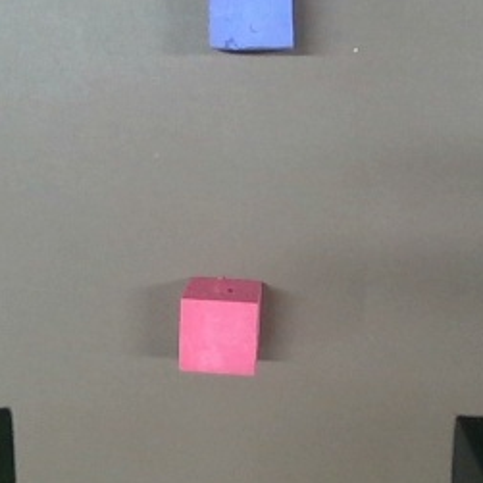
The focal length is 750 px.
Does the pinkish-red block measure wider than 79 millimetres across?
No
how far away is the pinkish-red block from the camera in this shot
Approximately 574 millimetres.
